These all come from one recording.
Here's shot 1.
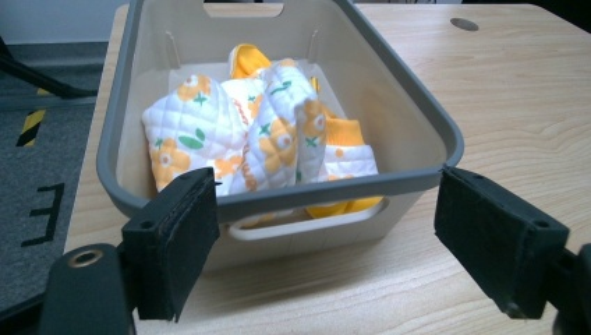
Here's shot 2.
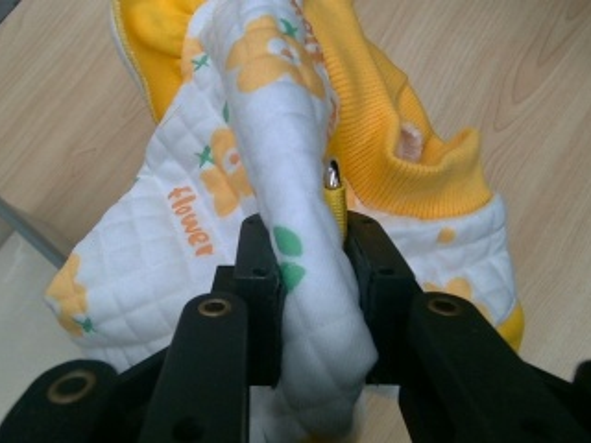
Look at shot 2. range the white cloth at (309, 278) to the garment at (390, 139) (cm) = 5.8
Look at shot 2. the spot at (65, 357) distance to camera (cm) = 29.5
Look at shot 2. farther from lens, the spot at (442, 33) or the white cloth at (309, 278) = spot at (442, 33)
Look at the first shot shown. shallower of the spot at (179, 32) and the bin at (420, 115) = bin at (420, 115)
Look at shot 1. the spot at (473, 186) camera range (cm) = 8.3
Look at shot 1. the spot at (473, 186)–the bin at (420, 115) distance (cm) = 13.5
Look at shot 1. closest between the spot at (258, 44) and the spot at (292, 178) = spot at (292, 178)
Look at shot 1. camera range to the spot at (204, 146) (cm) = 18.6
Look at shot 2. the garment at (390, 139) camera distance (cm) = 11.9
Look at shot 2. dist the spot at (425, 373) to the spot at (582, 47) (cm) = 36.8
